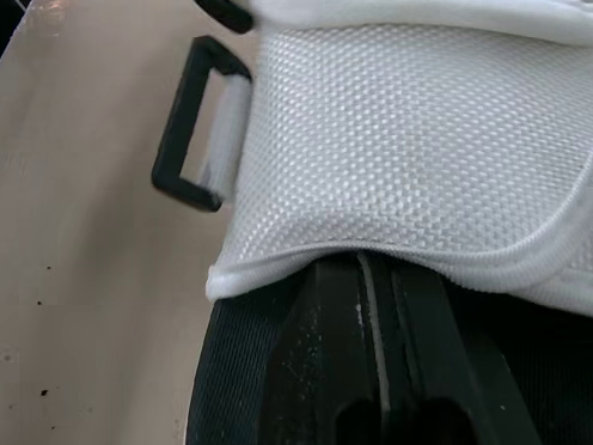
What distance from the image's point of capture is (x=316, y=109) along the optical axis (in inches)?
3.13

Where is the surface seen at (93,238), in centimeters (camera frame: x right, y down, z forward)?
(-6.3, 0.5, 15.0)

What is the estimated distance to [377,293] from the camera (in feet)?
0.208

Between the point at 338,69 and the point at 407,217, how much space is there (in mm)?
30

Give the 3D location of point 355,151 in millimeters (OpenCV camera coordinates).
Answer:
(10, -11, 75)

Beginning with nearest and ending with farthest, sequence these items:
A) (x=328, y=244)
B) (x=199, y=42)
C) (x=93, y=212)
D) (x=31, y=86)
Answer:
(x=328, y=244), (x=199, y=42), (x=93, y=212), (x=31, y=86)

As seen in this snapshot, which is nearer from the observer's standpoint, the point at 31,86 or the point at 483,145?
the point at 483,145

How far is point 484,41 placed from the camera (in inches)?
3.15

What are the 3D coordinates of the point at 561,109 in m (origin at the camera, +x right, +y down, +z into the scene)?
(0.046, -0.020, 0.077)

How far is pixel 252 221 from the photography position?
3.08 inches

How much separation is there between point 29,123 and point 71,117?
0.019 metres

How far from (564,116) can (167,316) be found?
0.105 metres

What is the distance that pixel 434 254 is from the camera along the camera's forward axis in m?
0.067

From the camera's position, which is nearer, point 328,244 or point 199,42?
point 328,244

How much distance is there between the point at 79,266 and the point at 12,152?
0.070 meters

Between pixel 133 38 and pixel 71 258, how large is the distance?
112mm

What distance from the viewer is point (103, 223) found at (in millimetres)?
152

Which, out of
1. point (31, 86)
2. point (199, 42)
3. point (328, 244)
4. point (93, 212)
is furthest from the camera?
point (31, 86)

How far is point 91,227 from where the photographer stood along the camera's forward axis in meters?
0.152

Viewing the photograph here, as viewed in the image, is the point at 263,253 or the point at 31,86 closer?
the point at 263,253

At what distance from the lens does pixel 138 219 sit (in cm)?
15.0

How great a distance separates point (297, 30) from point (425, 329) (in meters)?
0.059

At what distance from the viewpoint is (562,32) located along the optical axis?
0.079 metres
